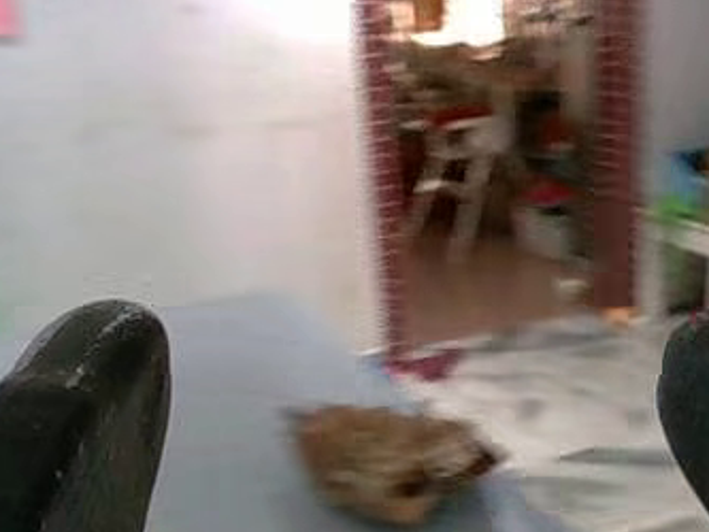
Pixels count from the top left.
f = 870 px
[request] How far off is the spot at pixel (24, 520) from whoever took this picture? [cm]
[reply] 6.1 cm.
[request] Find the distance between the spot at pixel (322, 426) and the camera. [cm]
[reply] 51.2 cm.
[request] How far is the spot at pixel (333, 352) beyond the spot at pixel (401, 507) as seen from the camera? [cm]
[reply] 28.5 cm.
